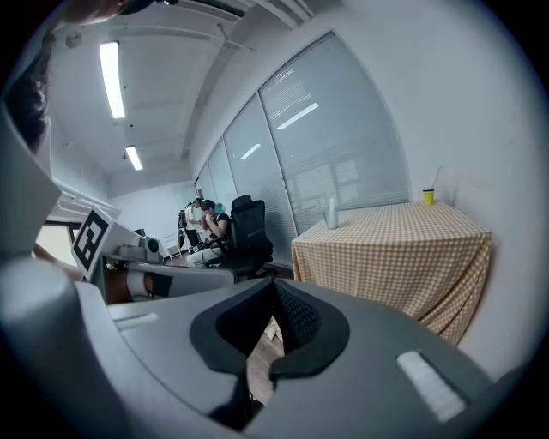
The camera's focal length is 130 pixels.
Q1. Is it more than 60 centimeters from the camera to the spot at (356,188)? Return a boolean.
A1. true

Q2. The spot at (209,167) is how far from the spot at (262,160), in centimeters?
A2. 201.5 centimeters

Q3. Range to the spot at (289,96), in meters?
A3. 1.026 meters

